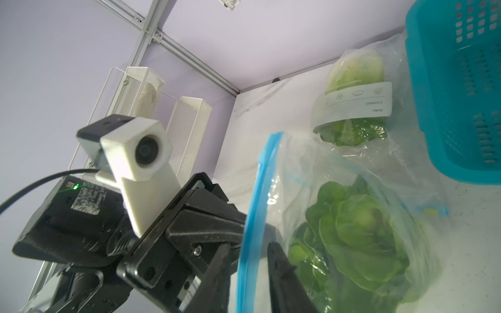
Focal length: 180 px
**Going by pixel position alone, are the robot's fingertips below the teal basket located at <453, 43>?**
yes

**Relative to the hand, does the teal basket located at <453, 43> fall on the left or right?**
right

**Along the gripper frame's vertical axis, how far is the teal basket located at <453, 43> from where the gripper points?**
0.109 meters up

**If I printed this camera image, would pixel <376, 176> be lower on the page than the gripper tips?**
no

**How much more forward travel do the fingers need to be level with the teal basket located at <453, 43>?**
around 0.266 meters

